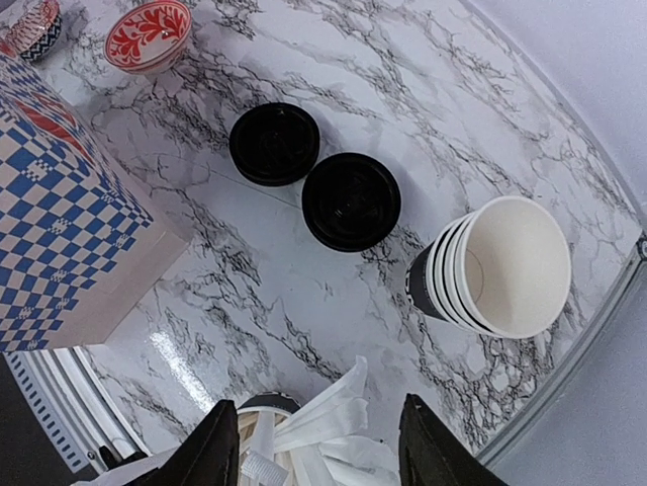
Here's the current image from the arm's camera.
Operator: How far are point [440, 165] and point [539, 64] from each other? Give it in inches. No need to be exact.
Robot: 11 in
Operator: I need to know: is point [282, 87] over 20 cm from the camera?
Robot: Yes
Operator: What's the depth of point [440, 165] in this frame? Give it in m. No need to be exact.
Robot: 0.37 m
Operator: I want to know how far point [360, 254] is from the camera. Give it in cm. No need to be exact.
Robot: 35 cm
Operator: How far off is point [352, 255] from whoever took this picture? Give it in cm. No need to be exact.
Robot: 35 cm
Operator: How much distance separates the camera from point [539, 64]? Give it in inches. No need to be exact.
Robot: 16 in
